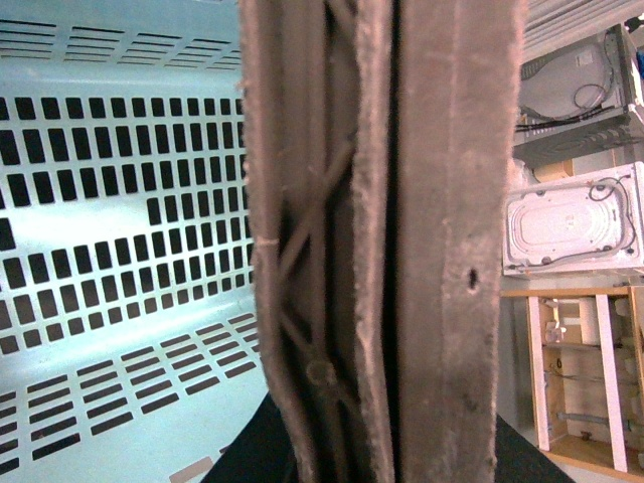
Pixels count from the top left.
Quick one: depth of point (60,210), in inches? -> 10.5
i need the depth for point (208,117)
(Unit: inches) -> 12.0
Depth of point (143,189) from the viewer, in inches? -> 11.5
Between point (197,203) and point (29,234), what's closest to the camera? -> point (29,234)
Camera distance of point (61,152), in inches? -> 10.2
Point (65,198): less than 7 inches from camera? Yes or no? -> no
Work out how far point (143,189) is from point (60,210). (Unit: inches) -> 2.1
